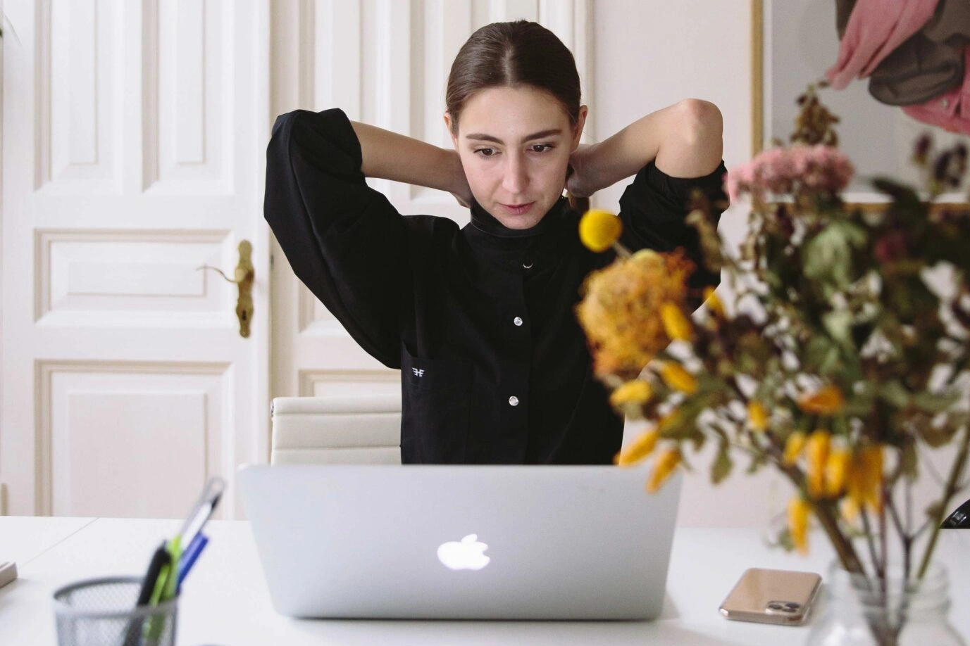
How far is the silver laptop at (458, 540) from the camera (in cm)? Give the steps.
Edges: (251, 529), (675, 529)
True span parallel to the image plane: about 37.5 cm
Apparent span = 675 - 251 = 424 px
Focal length: about 1010 px
Distance = focal length * true span / apparent span = 1010 * 37.5 / 424 = 89.3 cm
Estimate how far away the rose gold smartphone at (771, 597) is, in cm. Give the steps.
Edges: (728, 593), (816, 600)
True span parallel to the image plane: about 8.9 cm
Apparent span = sqrt((816 - 728)^2 + (600 - 593)^2) = 88 px
Distance = focal length * true span / apparent span = 1010 * 8.9 / 88 = 102.1 cm
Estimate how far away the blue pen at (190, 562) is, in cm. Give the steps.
Edges: (208, 536), (175, 592)
True span parallel to the image plane: about 4.7 cm
Apparent span = sqrt((208 - 175)^2 + (592 - 536)^2) = 65 px
Distance = focal length * true span / apparent span = 1010 * 4.7 / 65 = 73.0 cm
